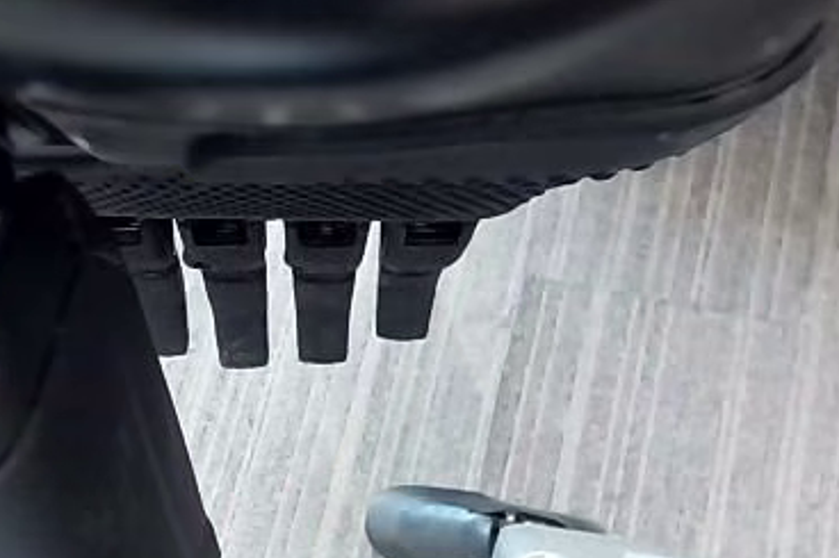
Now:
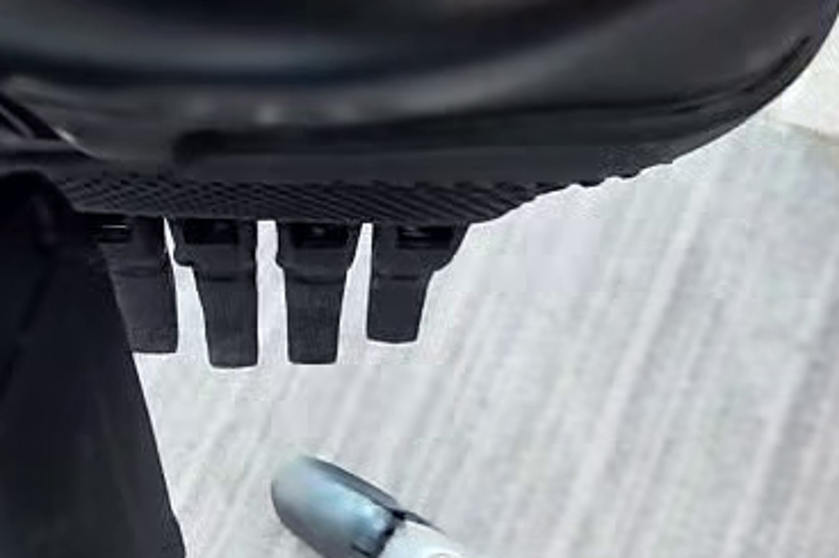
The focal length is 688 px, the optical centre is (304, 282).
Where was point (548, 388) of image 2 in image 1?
[305, 397]
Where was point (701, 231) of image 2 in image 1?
hidden
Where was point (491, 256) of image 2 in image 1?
hidden
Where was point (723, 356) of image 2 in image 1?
[444, 342]
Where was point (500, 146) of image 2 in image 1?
on the gripper
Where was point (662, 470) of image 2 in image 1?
[405, 453]
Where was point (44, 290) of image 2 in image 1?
on the gripper
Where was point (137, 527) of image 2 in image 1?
on the gripper
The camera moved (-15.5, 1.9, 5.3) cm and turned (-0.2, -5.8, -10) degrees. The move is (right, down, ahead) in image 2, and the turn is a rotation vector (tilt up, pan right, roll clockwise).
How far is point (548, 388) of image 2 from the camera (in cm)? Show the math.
In image 1: (305, 397)
Lens distortion: small
With the camera's turn undone = (305, 397) rotated by (0.2, 5.8, 10) degrees = (355, 399)
Parallax in x = 355 - 548 = -193 px
Pixels from centre = 355 - 304 = 51 px
Depth = (focal length * move right - pixels from centre * move ahead) / parallax = (688 * (-15.5) - 51 * 5.3) / (-193) = (-10664 - 270.3) / (-193) = -10934.3 / (-193) = 56.7 cm
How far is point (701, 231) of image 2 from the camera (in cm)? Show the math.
In image 1: hidden, so can't triangulate
Estimated depth ~ 57.1 cm
